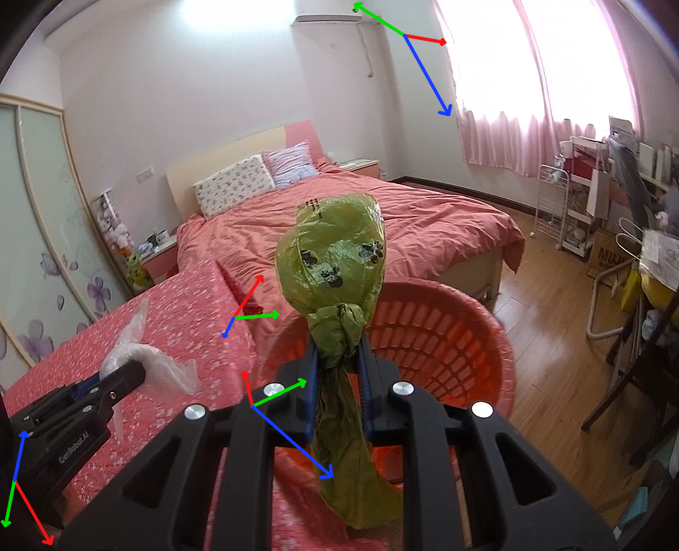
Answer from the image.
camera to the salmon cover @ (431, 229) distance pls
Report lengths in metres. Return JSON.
{"estimate_m": 0.92}
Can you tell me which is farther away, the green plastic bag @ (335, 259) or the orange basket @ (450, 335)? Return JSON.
{"estimate": "orange basket"}
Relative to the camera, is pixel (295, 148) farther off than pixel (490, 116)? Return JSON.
{"estimate": true}
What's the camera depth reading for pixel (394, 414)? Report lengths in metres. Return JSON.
{"estimate_m": 0.07}
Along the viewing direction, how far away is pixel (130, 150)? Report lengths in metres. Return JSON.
{"estimate_m": 1.59}
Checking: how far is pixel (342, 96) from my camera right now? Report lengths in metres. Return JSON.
{"estimate_m": 2.34}
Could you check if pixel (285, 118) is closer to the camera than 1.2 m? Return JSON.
{"estimate": false}
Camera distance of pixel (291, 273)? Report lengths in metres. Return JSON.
{"estimate_m": 0.14}
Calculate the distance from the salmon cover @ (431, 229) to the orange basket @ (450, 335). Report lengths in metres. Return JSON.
{"estimate_m": 0.68}
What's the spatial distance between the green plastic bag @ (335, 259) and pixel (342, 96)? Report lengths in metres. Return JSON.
{"estimate_m": 2.94}
